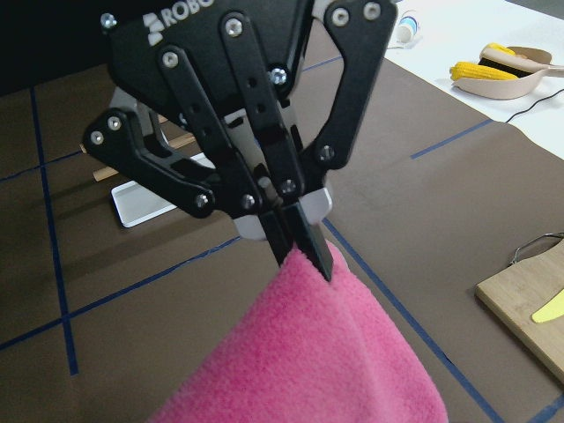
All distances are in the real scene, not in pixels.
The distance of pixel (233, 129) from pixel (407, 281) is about 45.2 centimeters.
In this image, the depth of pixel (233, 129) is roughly 15.5 centimeters.
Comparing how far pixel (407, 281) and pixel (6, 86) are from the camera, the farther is pixel (6, 86).
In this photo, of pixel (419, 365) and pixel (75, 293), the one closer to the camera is pixel (419, 365).
